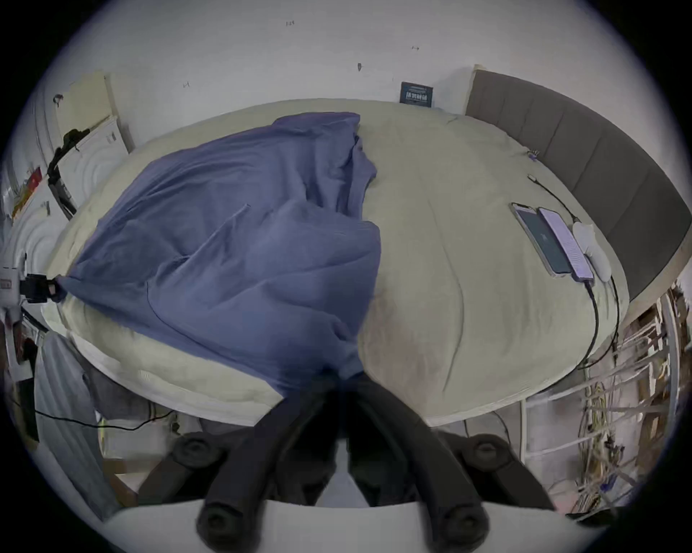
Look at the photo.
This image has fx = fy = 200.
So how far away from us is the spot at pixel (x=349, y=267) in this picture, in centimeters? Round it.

17 cm

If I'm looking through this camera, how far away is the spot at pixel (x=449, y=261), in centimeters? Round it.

19 cm

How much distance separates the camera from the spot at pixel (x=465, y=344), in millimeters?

149 mm

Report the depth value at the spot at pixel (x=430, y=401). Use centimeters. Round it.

13 cm

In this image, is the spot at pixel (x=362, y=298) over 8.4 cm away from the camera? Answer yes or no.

Yes

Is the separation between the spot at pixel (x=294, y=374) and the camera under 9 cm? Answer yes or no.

No

